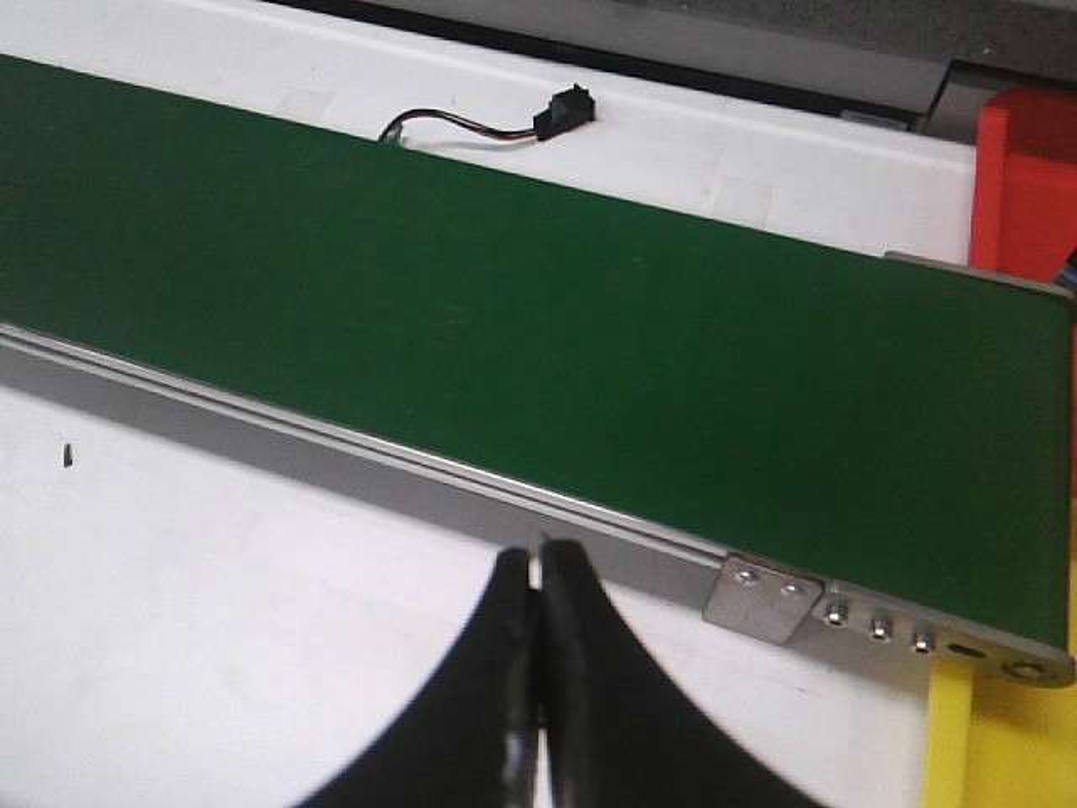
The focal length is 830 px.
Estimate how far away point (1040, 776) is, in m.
0.306
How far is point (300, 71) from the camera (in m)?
0.546
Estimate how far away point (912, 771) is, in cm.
31.0
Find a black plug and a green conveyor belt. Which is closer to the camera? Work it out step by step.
Black plug: pixel (569, 110), depth ≈ 49.9 cm
Green conveyor belt: pixel (847, 416), depth ≈ 31.5 cm
Compare the depths: 31.5 < 49.9
Closer: green conveyor belt
